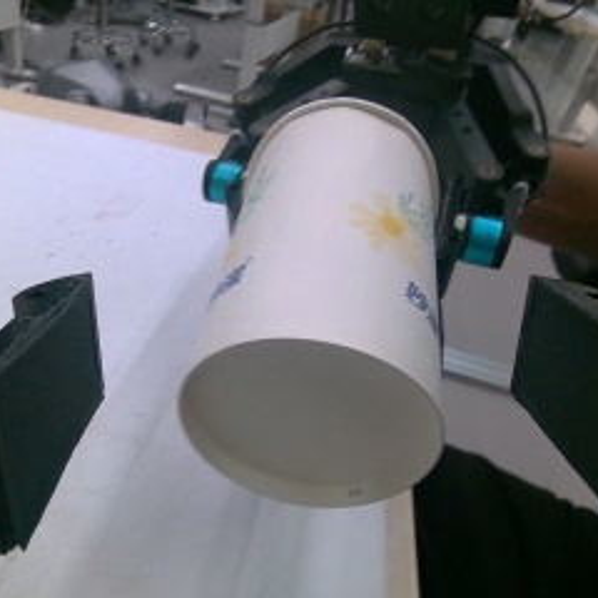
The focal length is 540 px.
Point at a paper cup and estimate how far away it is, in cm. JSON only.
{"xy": [307, 399], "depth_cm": 8.9}
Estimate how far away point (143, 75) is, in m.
2.927
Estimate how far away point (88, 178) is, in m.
0.456
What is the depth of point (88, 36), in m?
3.225
